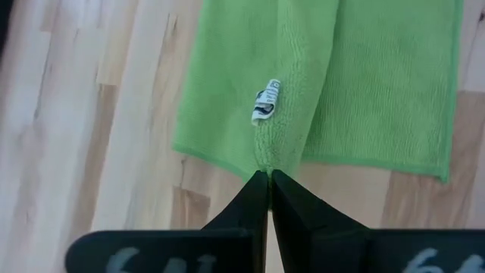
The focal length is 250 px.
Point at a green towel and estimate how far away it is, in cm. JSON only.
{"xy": [359, 55], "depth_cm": 17.8}
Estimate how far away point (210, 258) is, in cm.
3.6
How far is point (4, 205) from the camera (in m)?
0.308
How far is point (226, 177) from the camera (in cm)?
21.1
